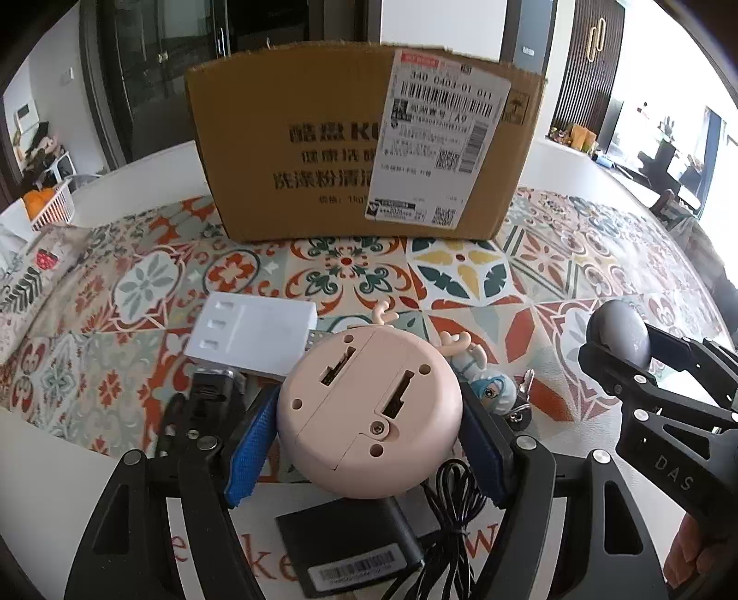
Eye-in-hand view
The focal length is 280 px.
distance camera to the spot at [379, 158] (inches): 6.4
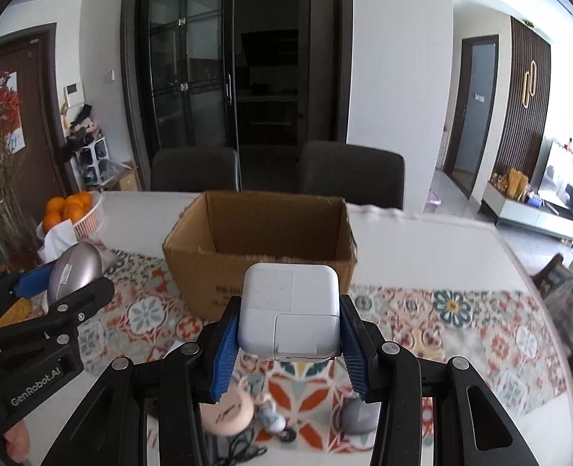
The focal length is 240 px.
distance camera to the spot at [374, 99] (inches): 46.0
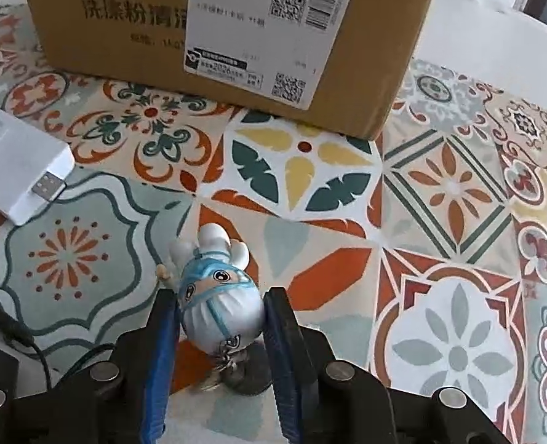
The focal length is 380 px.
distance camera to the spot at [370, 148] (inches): 8.5
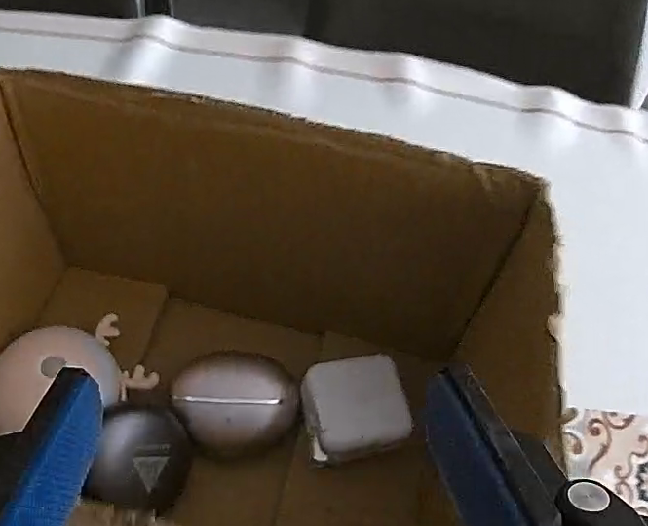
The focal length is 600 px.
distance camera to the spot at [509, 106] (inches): 18.8
